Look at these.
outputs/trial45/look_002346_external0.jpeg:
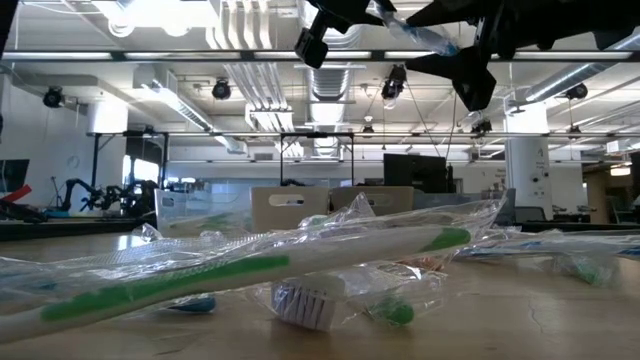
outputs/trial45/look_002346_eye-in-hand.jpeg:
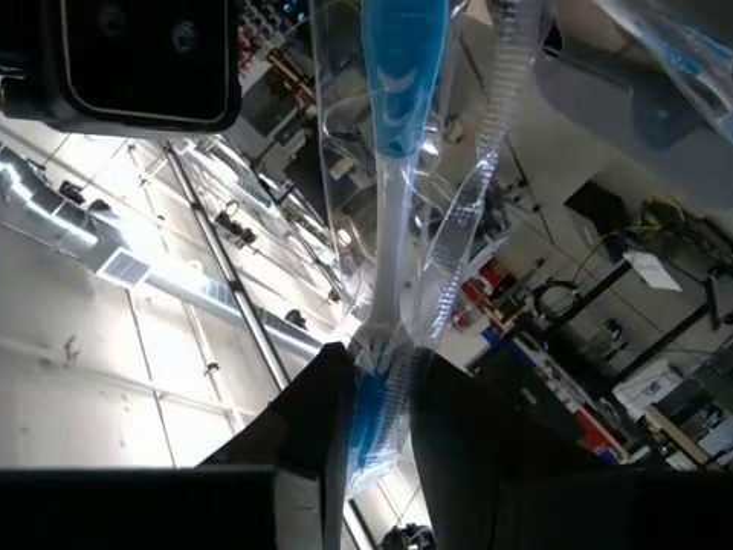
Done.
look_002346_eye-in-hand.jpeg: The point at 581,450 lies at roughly 6 cm from the camera.
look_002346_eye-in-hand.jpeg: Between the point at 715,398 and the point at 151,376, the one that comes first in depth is the point at 715,398.
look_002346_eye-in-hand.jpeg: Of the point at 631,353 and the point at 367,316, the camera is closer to the point at 367,316.
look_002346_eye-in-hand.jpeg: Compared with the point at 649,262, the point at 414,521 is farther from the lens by 95 cm.
